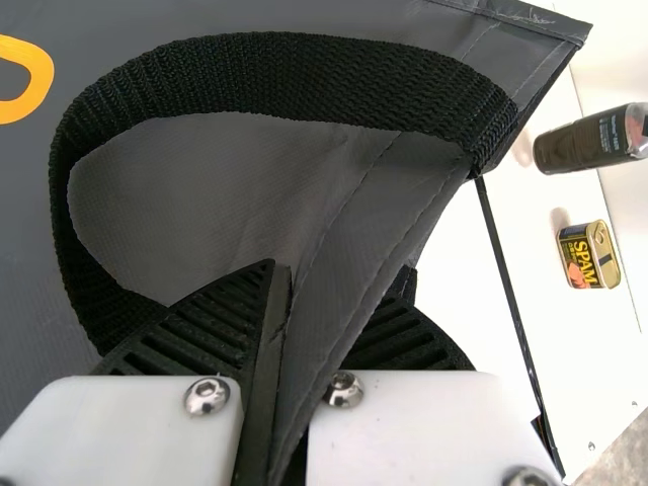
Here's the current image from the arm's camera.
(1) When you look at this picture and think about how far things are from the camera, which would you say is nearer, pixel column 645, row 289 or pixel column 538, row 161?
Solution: pixel column 538, row 161
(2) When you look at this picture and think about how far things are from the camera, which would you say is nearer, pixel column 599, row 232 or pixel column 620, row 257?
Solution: pixel column 599, row 232
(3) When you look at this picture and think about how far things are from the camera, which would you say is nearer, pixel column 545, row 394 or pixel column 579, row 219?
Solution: pixel column 545, row 394
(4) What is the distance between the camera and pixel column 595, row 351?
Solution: ~0.60 m
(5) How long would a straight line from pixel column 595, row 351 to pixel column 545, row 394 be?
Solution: ~0.14 m
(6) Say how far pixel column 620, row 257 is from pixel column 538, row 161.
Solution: ~0.27 m
